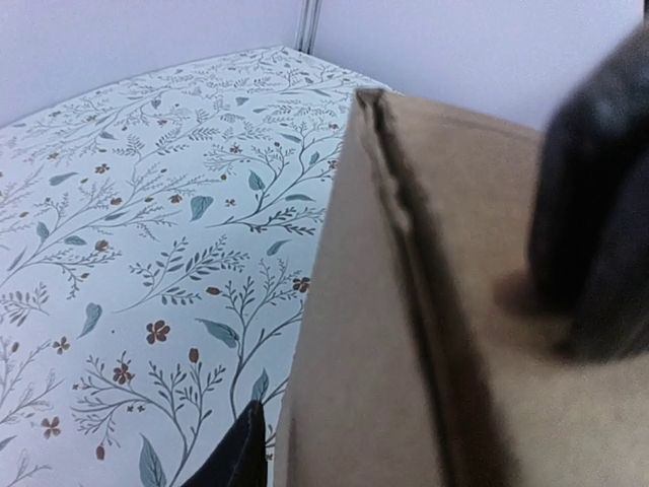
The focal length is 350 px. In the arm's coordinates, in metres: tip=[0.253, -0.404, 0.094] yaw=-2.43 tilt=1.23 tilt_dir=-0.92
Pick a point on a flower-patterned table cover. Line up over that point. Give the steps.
Flower-patterned table cover: at (165, 195)
Going straight down, the gripper lands at: (290, 461)
Offset right in the image: about -0.125 m
Offset up in the image: about 0.200 m
Image right, in the arm's axes = (cos(yaw), sin(yaw)) = (cos(-2.43), sin(-2.43)) = (-0.757, -0.653)
Image up, in the arm's axes = (-sin(yaw), cos(yaw)) = (0.653, -0.757)
Move = offset right * image right + offset up * image up = -0.125 * (-0.757, -0.653) + 0.200 * (0.653, -0.757) = (0.225, -0.070) m
Target = tip + move = (0.253, -0.404) + (0.225, -0.070) = (0.478, -0.474) m
Distance to move = sqrt(0.225^2 + (-0.070)^2) = 0.236 m
Lined up before moving (within 0.02 m)? 0.236 >= 0.02, so no
